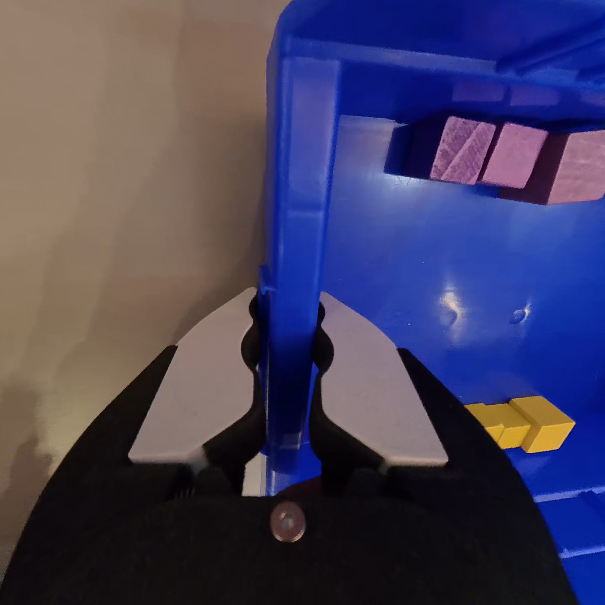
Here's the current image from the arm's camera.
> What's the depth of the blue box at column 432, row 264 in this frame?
16.3 cm
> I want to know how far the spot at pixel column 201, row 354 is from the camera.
8.9 cm
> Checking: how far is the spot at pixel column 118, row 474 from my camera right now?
5.7 cm
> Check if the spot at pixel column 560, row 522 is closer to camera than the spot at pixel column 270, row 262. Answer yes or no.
no
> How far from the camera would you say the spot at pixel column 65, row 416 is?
15.4 cm
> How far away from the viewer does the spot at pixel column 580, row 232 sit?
17.3 cm
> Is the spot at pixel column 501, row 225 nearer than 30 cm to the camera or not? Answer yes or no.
yes
